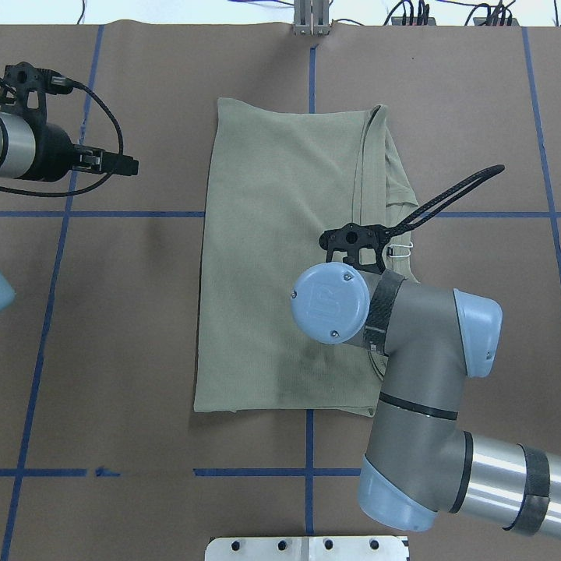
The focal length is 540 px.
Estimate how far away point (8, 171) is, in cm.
62.2
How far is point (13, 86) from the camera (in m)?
0.64
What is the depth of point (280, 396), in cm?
78.1
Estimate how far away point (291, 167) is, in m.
0.92
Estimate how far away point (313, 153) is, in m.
0.93
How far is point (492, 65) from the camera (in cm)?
101.5
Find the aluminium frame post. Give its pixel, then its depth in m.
(311, 17), 0.991 m
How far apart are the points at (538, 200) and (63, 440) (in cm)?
82.1
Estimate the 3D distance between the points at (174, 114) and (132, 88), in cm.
9.2
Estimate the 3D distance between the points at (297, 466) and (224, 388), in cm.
14.9
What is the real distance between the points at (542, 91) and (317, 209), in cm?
47.5
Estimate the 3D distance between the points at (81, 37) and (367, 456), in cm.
95.0
